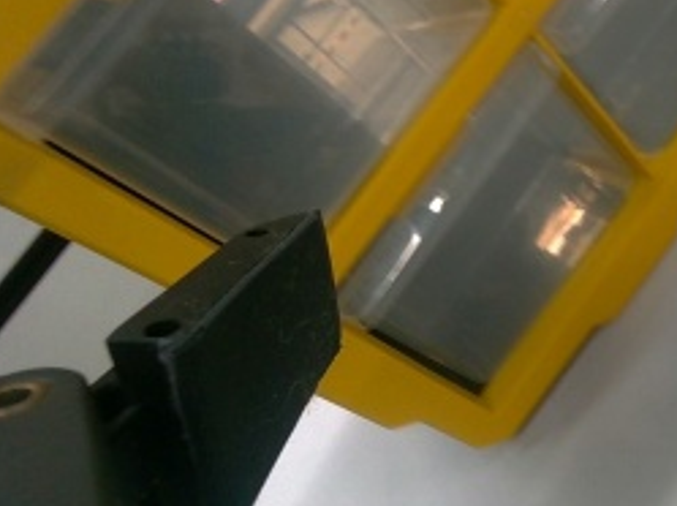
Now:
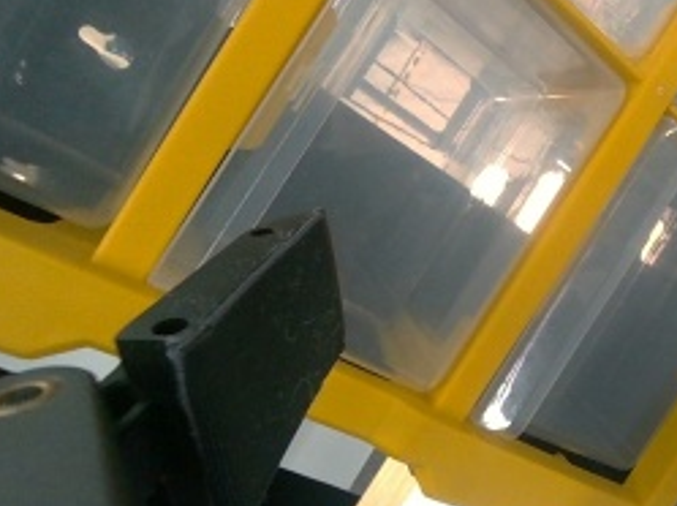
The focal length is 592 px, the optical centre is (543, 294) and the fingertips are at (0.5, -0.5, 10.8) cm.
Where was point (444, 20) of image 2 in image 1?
out of view
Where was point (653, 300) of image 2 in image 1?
[512, 222]
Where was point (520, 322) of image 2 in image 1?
[377, 220]
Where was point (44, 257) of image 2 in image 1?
out of view
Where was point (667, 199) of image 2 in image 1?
[526, 122]
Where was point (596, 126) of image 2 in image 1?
[462, 44]
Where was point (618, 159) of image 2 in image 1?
[480, 74]
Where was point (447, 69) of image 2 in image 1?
out of view
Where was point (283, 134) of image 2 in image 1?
out of view
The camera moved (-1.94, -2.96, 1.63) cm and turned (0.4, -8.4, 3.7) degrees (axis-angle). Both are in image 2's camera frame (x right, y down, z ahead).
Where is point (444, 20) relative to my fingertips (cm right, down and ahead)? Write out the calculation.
Same point in image 1: out of view, so can't triangulate
Depth: about 15.5 cm
Right of the camera = (x - centre x) * depth / focal length = (444 - 543) * 15.5 / 592 = -2.6 cm
Down from the camera = (y - centre y) * depth / focal length = (20 - 294) * 15.5 / 592 = -7.2 cm
From the fingertips = (right, down, depth) - fingertips = (-2.6, -7.2, 15.5) - (0.5, -0.5, 10.8) = (-3.1, -6.7, 4.7) cm
Would the fingertips close on that exact spot? no
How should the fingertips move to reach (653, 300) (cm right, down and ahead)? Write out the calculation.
Same point in image 1: (512, 222)
Lens distortion: small
Without the rotation = (512, 222) rotated by (-0.4, 8.4, -3.7) degrees = (594, 225)
Disparity in y = 225 - 300 = -75 px
Pixels from centre = 225 - 294 = -69 px
Depth = (focal length * move down - pixels from centre * move ahead) / disparity = (592 * (-2.96) - (-69) * 1.63) / (-75) = (-1752.32 - (-112.47)) / (-75) = -1639.85 / (-75) = 21.9 cm
Right of the camera = (x - centre x) * depth / focal length = (653 - 543) * 21.9 / 592 = 4.1 cm
Down from the camera = (y - centre y) * depth / focal length = (300 - 294) * 21.9 / 592 = 0.2 cm
From the fingertips = (right, down, depth) - fingertips = (4.1, 0.2, 21.9) - (0.5, -0.5, 10.8) = (3.6, 0.7, 11.1) cm
Would the fingertips close on that exact spot? no
